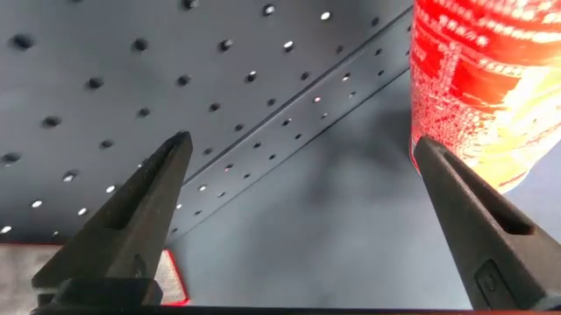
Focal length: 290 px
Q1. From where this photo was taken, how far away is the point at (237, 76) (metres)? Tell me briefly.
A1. The distance from the camera to the point at (237, 76) is 0.146m.

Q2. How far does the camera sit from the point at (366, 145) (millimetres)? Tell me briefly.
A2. The distance between the lens and the point at (366, 145) is 206mm.

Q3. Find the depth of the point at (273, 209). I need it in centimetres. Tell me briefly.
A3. In this image, the depth of the point at (273, 209) is roughly 21.5cm.

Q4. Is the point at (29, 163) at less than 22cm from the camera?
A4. Yes

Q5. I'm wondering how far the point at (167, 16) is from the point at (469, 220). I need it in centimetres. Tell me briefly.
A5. From the point at (469, 220) to the point at (167, 16) it is 12.7cm.

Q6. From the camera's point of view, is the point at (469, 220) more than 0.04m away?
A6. Yes

